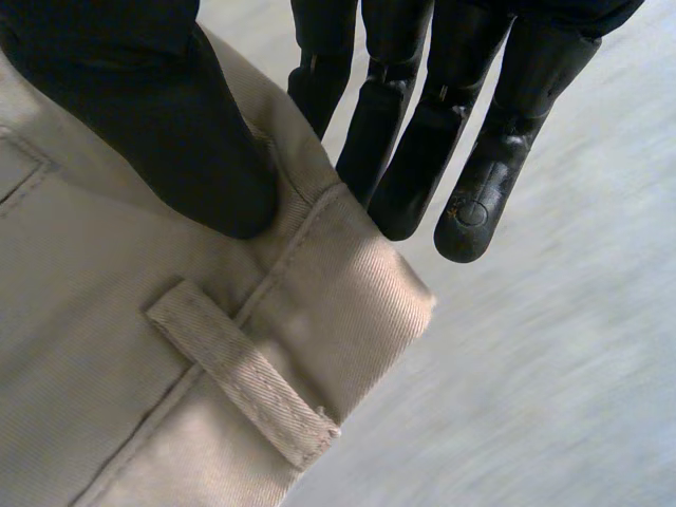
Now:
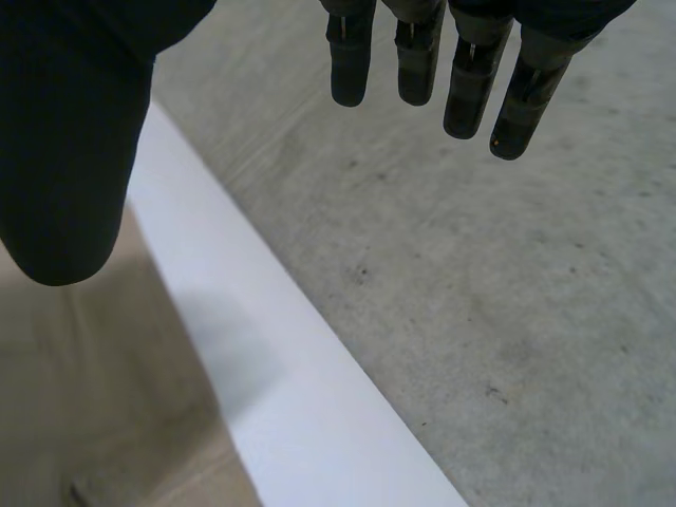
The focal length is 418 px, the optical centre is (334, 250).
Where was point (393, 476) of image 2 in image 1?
out of view
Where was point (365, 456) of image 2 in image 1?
out of view
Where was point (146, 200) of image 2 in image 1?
out of view
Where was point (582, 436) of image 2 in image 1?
out of view
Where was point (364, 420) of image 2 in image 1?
out of view
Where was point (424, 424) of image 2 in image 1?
out of view
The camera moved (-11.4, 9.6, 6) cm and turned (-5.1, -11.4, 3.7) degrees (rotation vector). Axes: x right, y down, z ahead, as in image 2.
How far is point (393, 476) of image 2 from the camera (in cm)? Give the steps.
Match in image 1: out of view, so can't triangulate
Depth ≈ 36.9 cm
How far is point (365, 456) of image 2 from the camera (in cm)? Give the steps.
Match in image 1: out of view, so can't triangulate
Depth ≈ 35.2 cm
